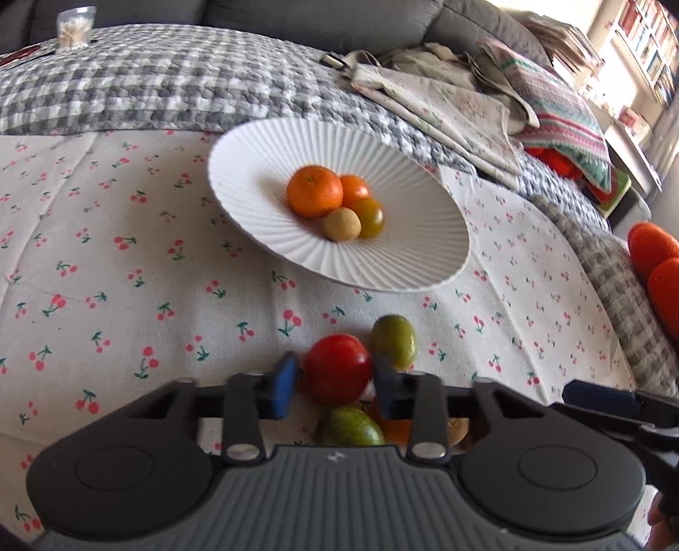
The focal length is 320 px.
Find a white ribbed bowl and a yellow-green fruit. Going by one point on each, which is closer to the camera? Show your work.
White ribbed bowl: pixel (420, 249), depth ≈ 23.6 cm
Yellow-green fruit: pixel (392, 337), depth ≈ 18.1 cm
Comparison: 18.1 < 23.6
Closer to the camera: yellow-green fruit
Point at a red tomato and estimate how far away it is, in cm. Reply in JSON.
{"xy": [338, 366], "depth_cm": 14.0}
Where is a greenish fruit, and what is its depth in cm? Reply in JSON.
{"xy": [345, 425], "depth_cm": 13.6}
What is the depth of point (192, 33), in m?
0.440
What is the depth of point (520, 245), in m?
0.345
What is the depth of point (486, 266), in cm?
30.2
